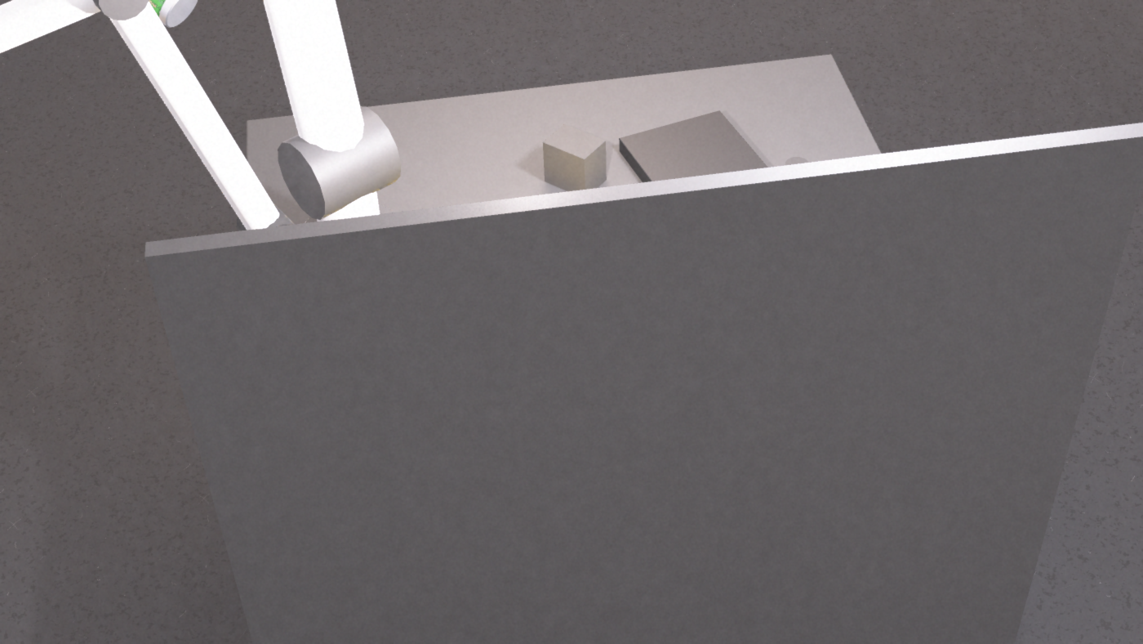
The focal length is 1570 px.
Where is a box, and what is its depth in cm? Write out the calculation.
Position in the image: (574, 159)
Edge pixels: (544, 158), (605, 156)
Apparent size = √((605 - 544)² + (158 - 156)²) = 61 px
True size ≈ 8.5 cm
Depth = focal length · true size / apparent size = 1570 · 8.5 / 61 = 218.8 cm
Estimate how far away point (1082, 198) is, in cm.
147.6
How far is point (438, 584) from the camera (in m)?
1.713
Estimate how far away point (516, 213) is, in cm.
138.2
